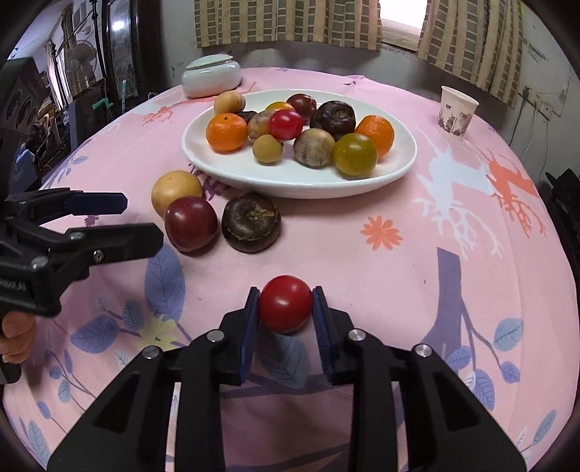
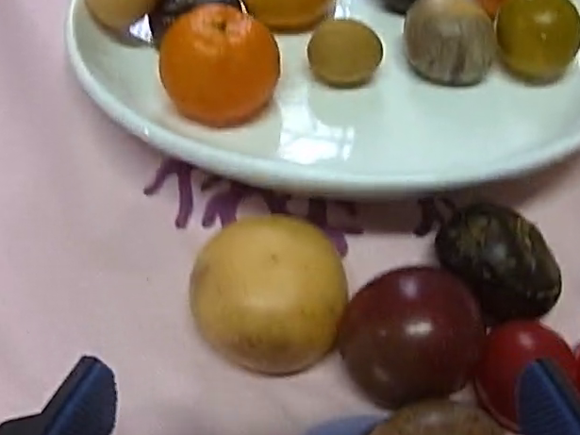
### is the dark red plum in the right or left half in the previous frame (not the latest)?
Left.

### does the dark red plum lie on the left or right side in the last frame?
Right.

